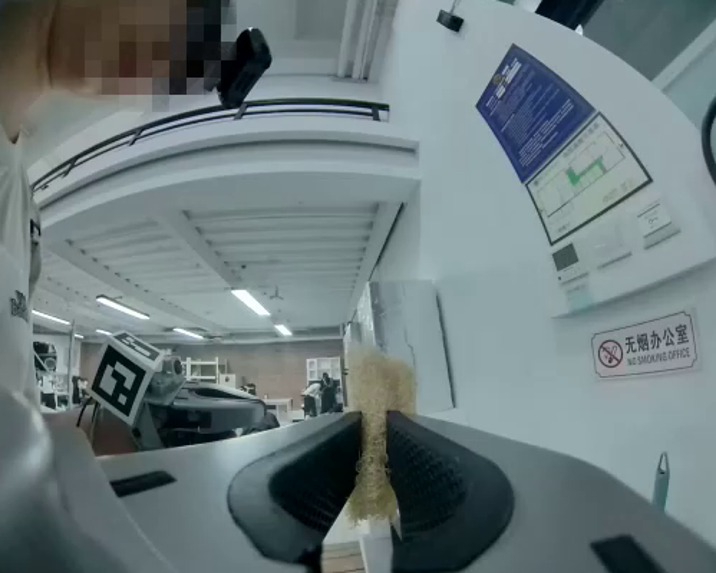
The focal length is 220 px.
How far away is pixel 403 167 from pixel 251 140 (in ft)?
3.324

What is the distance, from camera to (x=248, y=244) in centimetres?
227.2

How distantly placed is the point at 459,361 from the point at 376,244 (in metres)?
1.536

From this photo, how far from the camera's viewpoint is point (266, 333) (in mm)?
5579

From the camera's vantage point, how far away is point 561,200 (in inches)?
15.92

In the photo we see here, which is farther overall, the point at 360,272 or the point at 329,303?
the point at 329,303

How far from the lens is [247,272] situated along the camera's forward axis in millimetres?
2827

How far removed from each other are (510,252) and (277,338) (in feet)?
19.106

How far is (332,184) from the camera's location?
1.343 meters

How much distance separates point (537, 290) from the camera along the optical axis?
528 millimetres

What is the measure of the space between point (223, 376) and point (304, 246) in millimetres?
4877

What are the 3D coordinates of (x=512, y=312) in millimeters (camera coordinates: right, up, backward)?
(518, -79, -622)

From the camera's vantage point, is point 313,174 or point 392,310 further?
point 313,174

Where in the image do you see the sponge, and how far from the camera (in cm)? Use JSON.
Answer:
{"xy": [378, 407], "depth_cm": 10.2}

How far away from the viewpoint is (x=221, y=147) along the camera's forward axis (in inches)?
48.53

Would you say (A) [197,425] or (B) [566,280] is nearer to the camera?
(A) [197,425]

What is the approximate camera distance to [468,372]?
0.833m

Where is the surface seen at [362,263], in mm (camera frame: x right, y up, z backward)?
(55, 302, -2833)
